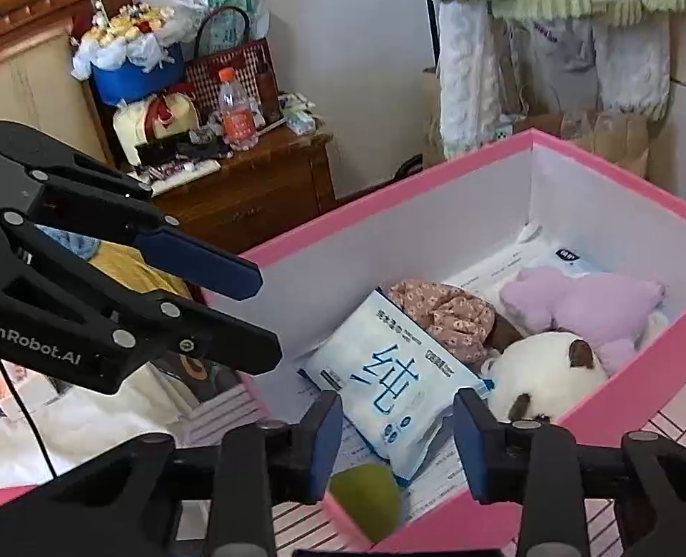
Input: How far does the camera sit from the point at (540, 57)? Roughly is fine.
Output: About 1.31 m
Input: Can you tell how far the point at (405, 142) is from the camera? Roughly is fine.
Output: About 1.61 m
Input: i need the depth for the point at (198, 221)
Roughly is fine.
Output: About 1.07 m
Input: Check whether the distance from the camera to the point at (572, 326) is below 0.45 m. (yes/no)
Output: Yes
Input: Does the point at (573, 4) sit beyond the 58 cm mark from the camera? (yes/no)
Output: Yes
